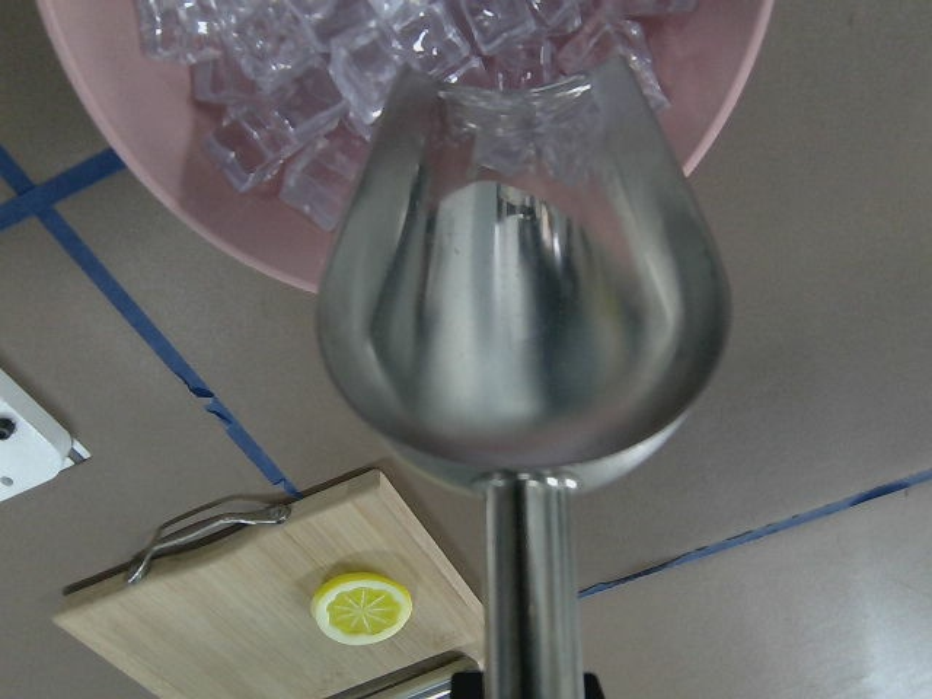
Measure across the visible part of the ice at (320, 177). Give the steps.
Real size: about 3.4 cm
Opposite edges: (304, 212), (345, 128)
Apparent size = sqrt((345 - 304)^2 + (212 - 128)^2) = 93 px
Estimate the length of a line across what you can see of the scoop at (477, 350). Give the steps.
Real size: about 6.7 cm
Opposite edges: (321, 292), (676, 424)
Apparent size = sqrt((676 - 321)^2 + (424 - 292)^2) = 379 px
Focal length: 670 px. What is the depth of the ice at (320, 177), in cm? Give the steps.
Depth = focal length * real size / apparent size = 670 * 3.4 / 93 = 24.5 cm
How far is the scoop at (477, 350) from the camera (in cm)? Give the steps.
Depth = focal length * real size / apparent size = 670 * 6.7 / 379 = 11.8 cm
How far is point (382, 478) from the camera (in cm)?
40.4
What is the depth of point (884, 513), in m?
0.471
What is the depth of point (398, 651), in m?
0.482
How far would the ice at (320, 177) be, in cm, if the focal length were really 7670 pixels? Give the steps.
Depth = focal length * real size / apparent size = 7670 * 3.4 / 93 = 280.4 cm
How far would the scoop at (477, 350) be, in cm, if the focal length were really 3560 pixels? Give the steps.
Depth = focal length * real size / apparent size = 3560 * 6.7 / 379 = 62.9 cm
